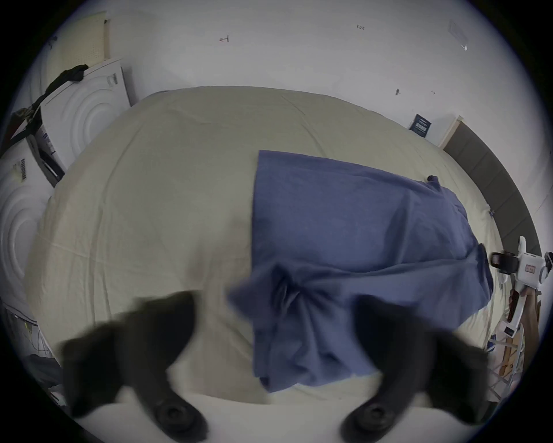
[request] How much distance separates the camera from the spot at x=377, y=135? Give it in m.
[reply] Approximately 0.416 meters.
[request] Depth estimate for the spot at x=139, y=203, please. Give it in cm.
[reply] Approximately 18.5 centimeters.
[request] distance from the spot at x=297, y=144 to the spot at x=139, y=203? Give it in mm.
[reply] Approximately 293 millimeters.
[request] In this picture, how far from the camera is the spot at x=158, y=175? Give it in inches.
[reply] Approximately 8.5 inches.
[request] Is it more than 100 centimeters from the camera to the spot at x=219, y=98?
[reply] Nope.
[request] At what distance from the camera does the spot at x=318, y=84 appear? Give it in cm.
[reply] Approximately 63.8 centimeters.
